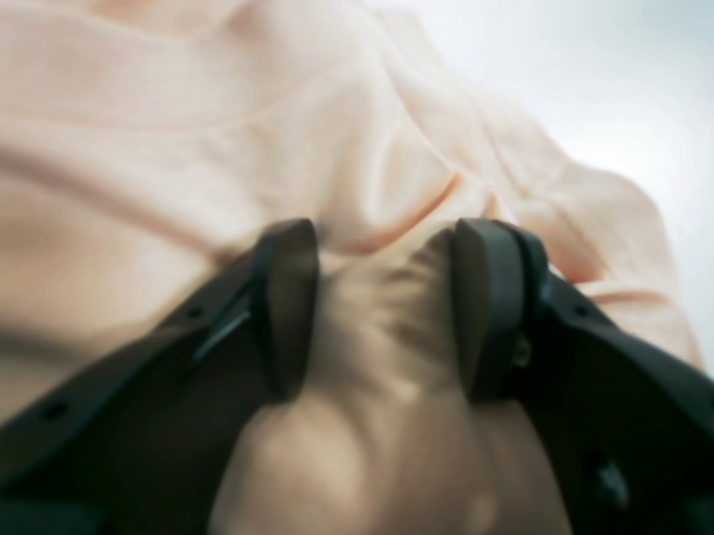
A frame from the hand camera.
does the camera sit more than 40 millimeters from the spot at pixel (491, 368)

Yes.

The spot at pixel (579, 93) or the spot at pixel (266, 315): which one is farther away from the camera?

The spot at pixel (579, 93).

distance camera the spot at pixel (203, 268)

108 millimeters.

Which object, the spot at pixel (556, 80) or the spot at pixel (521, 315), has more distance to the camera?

The spot at pixel (556, 80).

